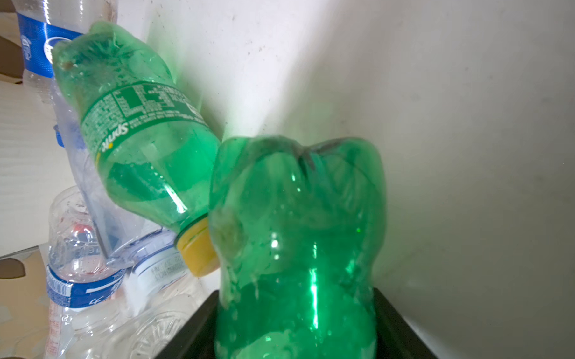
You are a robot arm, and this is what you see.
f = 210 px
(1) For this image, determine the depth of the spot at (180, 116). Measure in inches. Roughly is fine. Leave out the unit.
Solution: 4
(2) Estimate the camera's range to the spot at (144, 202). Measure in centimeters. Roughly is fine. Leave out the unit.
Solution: 11
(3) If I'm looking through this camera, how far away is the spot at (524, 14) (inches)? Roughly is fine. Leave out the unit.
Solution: 2
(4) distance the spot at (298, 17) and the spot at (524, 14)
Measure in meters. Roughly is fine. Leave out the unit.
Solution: 0.08
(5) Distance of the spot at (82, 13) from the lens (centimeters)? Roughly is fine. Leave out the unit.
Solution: 19
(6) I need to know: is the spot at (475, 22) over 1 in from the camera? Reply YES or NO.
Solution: YES
